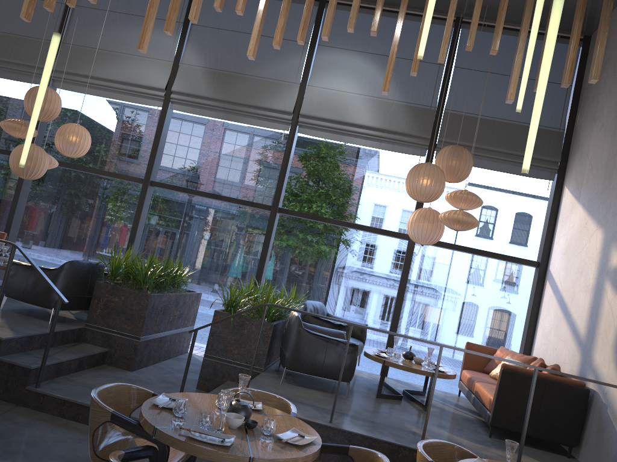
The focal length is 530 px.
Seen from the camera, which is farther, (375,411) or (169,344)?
(169,344)

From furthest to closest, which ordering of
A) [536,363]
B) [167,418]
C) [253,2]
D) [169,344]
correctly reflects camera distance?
[253,2] → [169,344] → [536,363] → [167,418]

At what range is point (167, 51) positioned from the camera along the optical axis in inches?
333

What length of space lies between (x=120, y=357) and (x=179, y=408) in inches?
134

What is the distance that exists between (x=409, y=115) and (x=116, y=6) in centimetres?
505

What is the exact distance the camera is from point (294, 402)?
192 inches

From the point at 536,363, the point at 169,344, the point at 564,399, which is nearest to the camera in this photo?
the point at 564,399

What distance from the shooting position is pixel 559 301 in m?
6.60

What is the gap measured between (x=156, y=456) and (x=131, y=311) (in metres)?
3.55

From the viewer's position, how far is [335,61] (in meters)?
8.09

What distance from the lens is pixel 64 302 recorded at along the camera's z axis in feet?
15.9

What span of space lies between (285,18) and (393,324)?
4338mm

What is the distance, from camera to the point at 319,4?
26.9ft

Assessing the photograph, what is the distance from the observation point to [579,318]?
586 centimetres

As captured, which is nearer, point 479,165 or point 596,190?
point 596,190

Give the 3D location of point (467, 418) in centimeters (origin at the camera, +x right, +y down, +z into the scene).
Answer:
(177, 208, 592)

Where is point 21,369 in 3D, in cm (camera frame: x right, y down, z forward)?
(-258, 125, 480)

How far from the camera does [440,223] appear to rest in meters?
6.59

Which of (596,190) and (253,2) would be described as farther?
(253,2)

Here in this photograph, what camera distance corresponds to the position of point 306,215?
26.0 feet

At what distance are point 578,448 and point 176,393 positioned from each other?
13.1 feet

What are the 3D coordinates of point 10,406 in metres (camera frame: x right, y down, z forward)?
(-2.63, 1.55, 4.71)

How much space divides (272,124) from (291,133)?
1.15ft
